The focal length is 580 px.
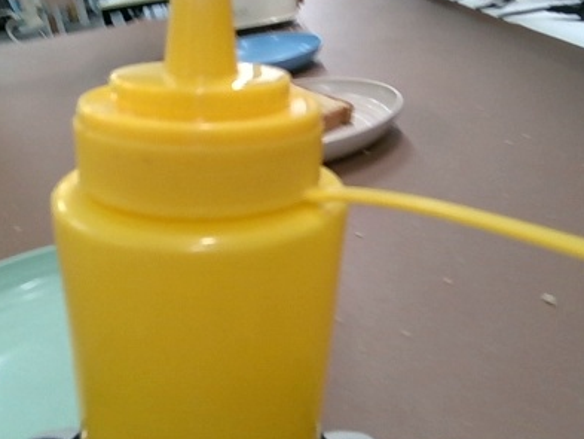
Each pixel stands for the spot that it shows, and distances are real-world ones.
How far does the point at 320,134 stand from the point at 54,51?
4.303ft

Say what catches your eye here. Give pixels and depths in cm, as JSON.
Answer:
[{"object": "upright yellow plastic squeeze bottle", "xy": [201, 329], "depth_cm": 8.3}]

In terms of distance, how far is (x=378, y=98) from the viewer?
1.737 ft

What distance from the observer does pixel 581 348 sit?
0.244 m

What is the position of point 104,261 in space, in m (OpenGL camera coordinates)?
(-0.027, -0.006, -0.080)

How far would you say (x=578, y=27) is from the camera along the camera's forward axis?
770mm

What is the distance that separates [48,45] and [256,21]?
0.601 meters

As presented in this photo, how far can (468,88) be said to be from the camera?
0.582m

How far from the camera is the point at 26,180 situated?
508mm

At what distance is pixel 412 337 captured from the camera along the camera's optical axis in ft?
0.861

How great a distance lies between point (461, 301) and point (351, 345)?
6.0 cm

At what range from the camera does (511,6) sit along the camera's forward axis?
3.182 ft

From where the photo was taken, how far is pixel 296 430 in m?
0.100

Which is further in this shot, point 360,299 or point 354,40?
point 354,40

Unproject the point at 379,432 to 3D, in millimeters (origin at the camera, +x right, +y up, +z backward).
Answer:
(32, -78, -217)

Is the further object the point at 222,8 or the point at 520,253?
the point at 520,253

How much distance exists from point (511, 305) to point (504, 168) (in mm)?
157
